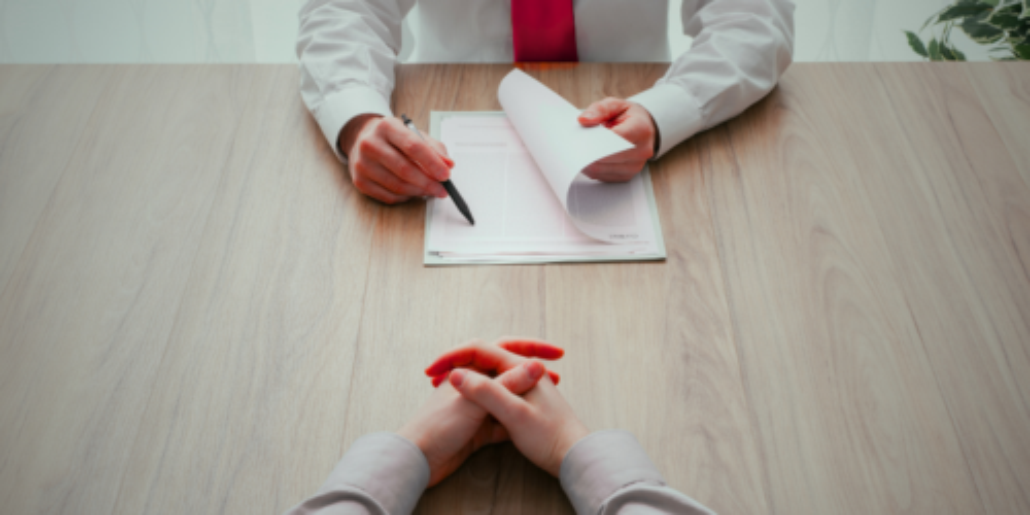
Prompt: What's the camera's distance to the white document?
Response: The camera is separated from the white document by 78.9 cm.

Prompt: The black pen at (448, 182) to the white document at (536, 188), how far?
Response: Taking depth into account, the black pen at (448, 182) and the white document at (536, 188) are 8.4 cm apart.

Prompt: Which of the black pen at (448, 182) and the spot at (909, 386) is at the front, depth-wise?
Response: Out of the black pen at (448, 182) and the spot at (909, 386), closest to the camera is the spot at (909, 386).

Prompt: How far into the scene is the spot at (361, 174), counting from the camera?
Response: The spot at (361, 174) sits 77.3 cm from the camera.

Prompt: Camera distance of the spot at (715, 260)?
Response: The depth at the spot at (715, 260) is 72.9 cm.

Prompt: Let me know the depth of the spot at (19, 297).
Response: The camera is separated from the spot at (19, 297) by 71.6 cm.

